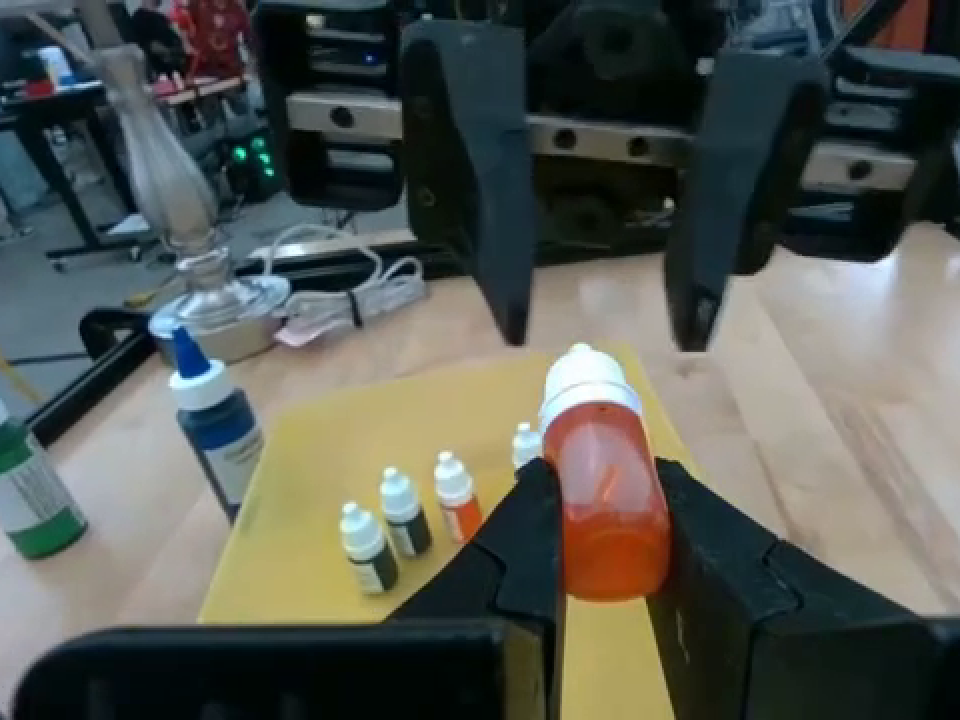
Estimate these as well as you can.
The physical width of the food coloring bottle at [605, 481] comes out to 1.4 centimetres.
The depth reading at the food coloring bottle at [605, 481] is 9.3 centimetres.
